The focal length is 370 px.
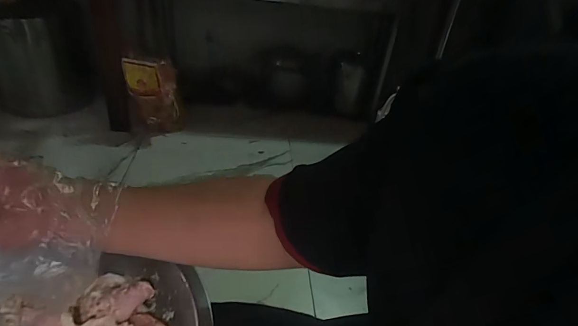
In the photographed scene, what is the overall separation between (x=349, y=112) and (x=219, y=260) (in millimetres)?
1433

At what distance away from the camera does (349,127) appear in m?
1.797

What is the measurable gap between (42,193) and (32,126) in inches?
50.75

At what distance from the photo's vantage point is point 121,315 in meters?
0.485

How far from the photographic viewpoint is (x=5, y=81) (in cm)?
146.8

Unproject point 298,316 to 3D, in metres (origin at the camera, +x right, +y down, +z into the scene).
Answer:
(0.013, 0.219, 0.527)

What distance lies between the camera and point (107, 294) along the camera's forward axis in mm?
503

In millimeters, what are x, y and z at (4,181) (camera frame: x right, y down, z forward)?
(-245, 16, 318)

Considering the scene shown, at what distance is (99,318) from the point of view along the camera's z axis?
19.18 inches

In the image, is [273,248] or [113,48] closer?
[273,248]

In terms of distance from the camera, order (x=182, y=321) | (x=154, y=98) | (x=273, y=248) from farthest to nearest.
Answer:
(x=154, y=98), (x=182, y=321), (x=273, y=248)

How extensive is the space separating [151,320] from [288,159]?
3.300 feet

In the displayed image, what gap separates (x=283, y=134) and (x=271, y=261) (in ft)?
4.384

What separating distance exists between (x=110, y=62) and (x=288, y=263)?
1153 mm

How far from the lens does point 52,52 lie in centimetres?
137.2

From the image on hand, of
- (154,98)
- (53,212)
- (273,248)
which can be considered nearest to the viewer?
(53,212)

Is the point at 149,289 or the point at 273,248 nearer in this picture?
the point at 273,248

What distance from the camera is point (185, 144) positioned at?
4.763ft

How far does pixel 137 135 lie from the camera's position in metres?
1.361

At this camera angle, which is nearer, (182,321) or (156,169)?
(182,321)

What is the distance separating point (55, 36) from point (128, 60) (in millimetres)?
303

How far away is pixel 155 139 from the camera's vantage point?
142.1cm

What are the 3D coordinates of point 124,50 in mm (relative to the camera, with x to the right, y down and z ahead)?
(-547, -372, 1226)
